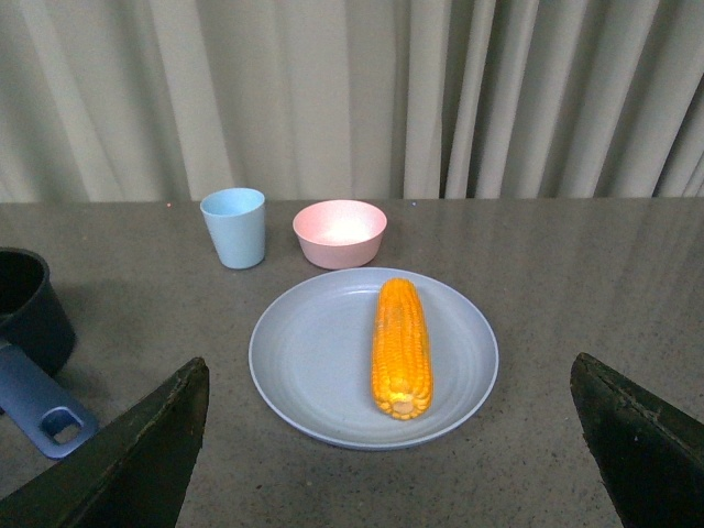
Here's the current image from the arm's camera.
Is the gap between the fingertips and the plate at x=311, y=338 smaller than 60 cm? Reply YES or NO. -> YES.
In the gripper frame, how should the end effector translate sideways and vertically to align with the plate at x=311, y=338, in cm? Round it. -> left 5, down 21
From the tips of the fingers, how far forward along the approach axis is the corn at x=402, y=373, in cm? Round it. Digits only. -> 18
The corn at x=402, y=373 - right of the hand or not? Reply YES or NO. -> YES.
